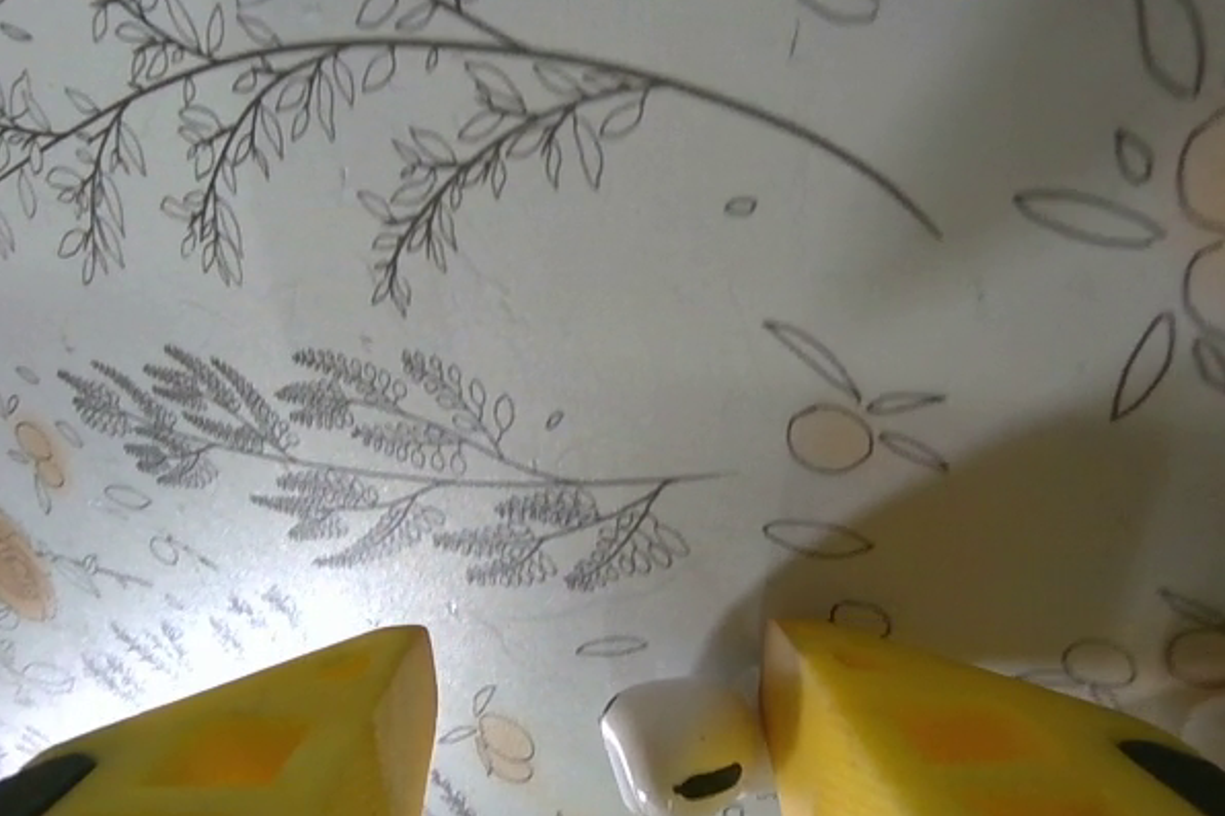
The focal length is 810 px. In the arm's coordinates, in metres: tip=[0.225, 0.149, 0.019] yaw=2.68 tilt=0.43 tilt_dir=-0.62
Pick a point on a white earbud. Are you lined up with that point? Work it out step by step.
White earbud: pixel (683, 757)
Where the gripper would land: (631, 608)
Error right in the picture: about 0.011 m
Error up in the picture: about -0.009 m
Picture right, in the arm's axes = (cos(yaw), sin(yaw)) = (cos(2.68), sin(2.68)) = (-0.895, 0.445)
Picture up, in the arm's axes = (-sin(yaw), cos(yaw)) = (-0.445, -0.895)
Move = error right * picture right + error up * picture up = 0.011 * (-0.895, 0.445) + (-0.009) * (-0.445, -0.895) = (-0.006, 0.013) m
Goal = tip + move = (0.225, 0.149) + (-0.006, 0.013) = (0.219, 0.162) m
Length of the move = sqrt((-0.006)^2 + 0.013^2) = 0.014 m
Lined up (within 0.02 m)? 0.014 < 0.02, so yes
